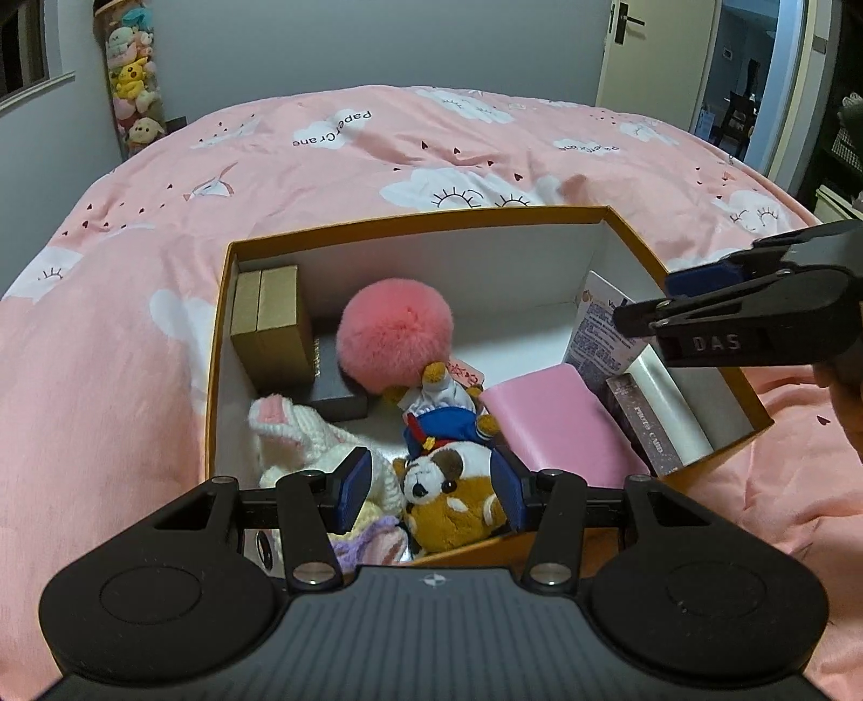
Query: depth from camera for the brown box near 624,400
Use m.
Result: About 0.242m from the camera.
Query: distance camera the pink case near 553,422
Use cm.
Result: Roughly 23.6cm.
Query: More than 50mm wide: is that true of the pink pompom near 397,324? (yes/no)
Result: yes
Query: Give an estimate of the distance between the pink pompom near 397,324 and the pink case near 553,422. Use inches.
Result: My estimate is 4.4in.
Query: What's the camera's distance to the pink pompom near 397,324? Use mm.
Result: Approximately 244mm.
